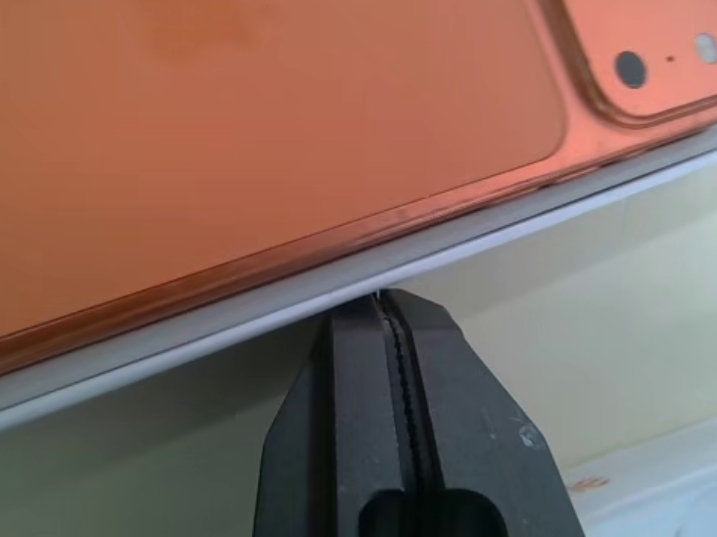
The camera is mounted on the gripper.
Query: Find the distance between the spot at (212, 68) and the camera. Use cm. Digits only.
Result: 8.0
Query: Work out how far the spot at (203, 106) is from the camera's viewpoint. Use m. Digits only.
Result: 0.079
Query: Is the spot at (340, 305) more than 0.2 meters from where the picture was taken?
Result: no
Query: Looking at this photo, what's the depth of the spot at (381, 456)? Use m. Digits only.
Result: 0.061
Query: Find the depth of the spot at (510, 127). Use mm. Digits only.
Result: 94
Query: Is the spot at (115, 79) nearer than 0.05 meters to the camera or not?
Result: no
